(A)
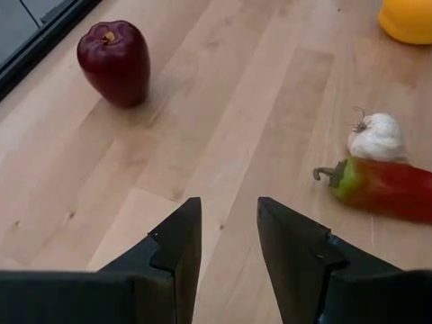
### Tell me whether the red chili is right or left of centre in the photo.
Right.

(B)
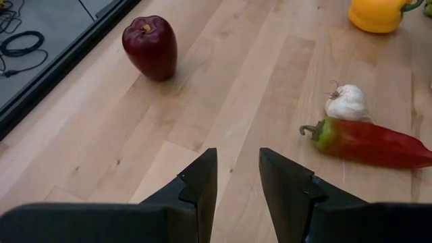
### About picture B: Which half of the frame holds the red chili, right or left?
Right.

